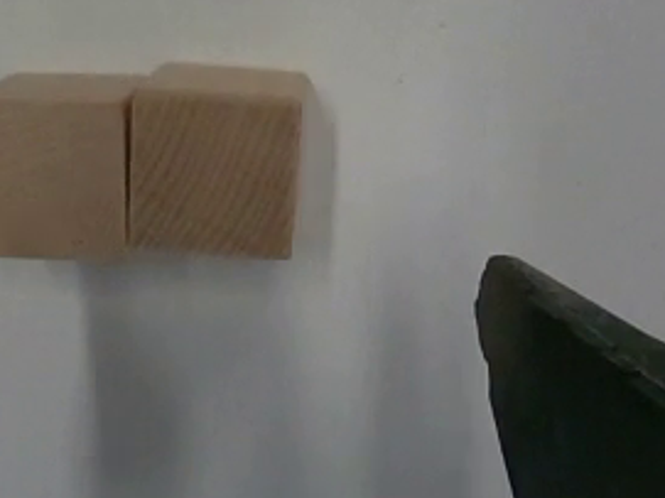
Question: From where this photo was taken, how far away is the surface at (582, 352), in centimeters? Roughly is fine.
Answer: I'd say 11 centimeters.

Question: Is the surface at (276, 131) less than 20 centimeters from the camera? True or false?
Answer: true

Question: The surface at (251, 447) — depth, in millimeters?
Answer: The depth is 221 millimeters.

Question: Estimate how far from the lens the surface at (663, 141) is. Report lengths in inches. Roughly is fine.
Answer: Somewhere near 8 inches.

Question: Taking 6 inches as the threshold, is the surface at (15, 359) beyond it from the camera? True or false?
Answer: true

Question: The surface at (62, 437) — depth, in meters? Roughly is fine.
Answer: It's 0.22 meters away.

